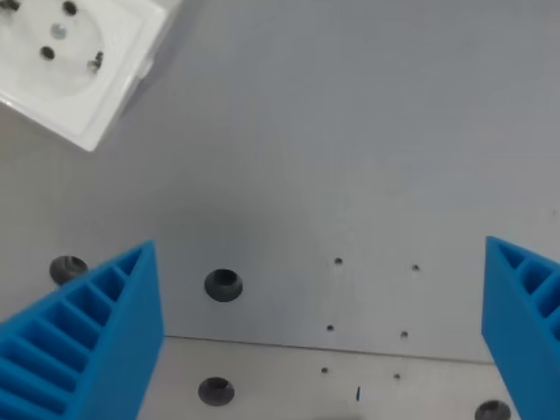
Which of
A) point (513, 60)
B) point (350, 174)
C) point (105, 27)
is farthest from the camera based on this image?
point (350, 174)

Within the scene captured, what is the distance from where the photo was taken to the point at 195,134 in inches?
13.96

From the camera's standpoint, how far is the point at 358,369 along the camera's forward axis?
1.310ft

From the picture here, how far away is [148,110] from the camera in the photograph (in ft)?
1.151

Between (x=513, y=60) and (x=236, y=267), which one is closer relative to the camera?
(x=513, y=60)

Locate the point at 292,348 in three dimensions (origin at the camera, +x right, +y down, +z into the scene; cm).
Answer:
(0.6, 6.8, 39.6)

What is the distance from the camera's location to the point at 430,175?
1.175 feet

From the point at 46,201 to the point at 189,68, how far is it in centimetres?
8.9

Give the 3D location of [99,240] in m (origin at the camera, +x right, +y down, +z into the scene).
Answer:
(-0.081, 0.014, 0.376)

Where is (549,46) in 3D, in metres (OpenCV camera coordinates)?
(0.110, -0.066, 0.335)

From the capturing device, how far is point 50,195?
368 mm

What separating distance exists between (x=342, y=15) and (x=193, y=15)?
59mm

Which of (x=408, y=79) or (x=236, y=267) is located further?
(x=236, y=267)

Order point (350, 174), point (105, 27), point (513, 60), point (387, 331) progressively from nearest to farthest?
point (105, 27) → point (513, 60) → point (350, 174) → point (387, 331)

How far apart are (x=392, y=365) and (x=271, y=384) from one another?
0.061 meters

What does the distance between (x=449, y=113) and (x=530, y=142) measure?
0.125ft

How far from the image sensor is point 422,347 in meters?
0.393

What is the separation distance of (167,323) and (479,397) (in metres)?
0.159

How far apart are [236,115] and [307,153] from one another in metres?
0.034

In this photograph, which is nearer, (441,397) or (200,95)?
(200,95)

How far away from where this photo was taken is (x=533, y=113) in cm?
34.6

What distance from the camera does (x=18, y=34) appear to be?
0.304 metres

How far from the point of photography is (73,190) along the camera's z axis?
367 mm
